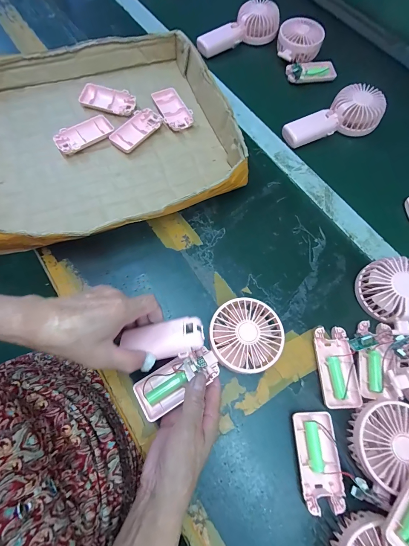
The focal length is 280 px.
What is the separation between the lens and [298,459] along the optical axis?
1.014 ft

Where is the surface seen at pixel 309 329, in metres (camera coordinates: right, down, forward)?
(0.142, 0.076, 0.373)

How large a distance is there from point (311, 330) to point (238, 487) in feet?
0.660

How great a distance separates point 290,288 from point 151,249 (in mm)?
209

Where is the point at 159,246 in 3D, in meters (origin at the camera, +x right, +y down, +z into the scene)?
(-0.067, -0.039, 0.411)

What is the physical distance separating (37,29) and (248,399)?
88.2 centimetres

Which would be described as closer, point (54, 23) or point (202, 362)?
point (202, 362)

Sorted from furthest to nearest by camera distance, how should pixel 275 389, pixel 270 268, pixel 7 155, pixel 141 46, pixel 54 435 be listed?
pixel 141 46 → pixel 7 155 → pixel 270 268 → pixel 275 389 → pixel 54 435

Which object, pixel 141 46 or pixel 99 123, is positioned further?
pixel 141 46

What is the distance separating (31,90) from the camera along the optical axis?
1.686 ft

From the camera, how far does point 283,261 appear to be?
1.348ft

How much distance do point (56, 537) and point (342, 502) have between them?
0.895 ft

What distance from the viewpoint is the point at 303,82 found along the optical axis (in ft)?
1.850

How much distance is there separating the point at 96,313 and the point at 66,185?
0.913 feet

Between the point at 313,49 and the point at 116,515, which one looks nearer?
the point at 116,515

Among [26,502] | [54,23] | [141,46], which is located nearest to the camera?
[26,502]

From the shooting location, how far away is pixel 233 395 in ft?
1.109

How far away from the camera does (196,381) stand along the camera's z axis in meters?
0.294

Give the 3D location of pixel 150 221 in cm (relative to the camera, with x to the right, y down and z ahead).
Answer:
(-8.2, -7.9, 42.5)

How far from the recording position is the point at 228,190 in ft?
1.375

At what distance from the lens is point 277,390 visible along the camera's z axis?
0.342 m

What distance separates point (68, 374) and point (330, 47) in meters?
0.827

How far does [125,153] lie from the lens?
18.62 inches
